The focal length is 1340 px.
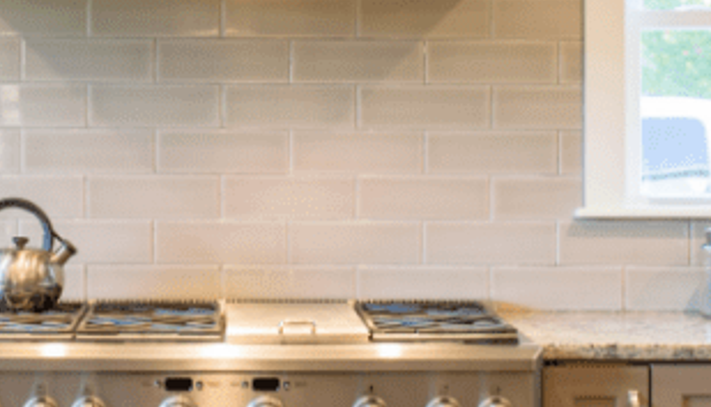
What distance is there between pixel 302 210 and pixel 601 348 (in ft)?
2.89

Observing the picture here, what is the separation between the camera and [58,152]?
3359mm

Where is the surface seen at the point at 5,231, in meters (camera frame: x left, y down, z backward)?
(0.89, 0.07, -3.37)

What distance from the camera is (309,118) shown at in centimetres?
342

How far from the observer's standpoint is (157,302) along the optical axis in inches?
131

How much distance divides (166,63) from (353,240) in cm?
66

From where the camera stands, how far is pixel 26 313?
3046 mm

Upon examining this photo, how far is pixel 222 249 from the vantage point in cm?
342

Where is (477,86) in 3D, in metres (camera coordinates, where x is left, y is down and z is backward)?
(-0.31, -0.30, -3.45)

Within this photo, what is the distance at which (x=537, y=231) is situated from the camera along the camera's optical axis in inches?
138

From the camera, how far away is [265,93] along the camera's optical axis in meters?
3.40

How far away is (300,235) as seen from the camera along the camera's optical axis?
3436 mm

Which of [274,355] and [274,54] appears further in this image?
[274,54]

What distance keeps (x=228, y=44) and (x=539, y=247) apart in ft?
3.10

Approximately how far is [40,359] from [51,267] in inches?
14.6

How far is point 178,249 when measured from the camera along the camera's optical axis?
3409 millimetres

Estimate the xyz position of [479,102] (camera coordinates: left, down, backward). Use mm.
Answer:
(-315, -259, -3456)

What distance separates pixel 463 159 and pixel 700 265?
66 cm

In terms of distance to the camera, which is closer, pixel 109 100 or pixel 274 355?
pixel 274 355

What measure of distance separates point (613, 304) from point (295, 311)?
0.85 meters

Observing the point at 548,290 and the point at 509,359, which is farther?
the point at 548,290
